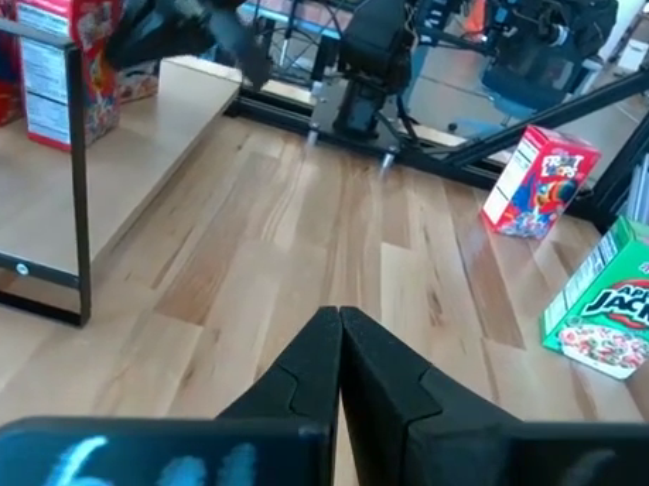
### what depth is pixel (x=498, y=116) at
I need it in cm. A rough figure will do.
Roughly 326cm from the viewpoint.

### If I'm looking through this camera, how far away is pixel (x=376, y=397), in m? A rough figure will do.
Its depth is about 0.07m.

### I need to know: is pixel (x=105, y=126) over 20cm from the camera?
Yep

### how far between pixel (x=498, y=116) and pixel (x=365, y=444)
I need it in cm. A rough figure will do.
Roughly 352cm.

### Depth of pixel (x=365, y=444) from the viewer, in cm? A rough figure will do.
Around 8cm.

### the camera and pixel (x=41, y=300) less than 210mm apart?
Nope

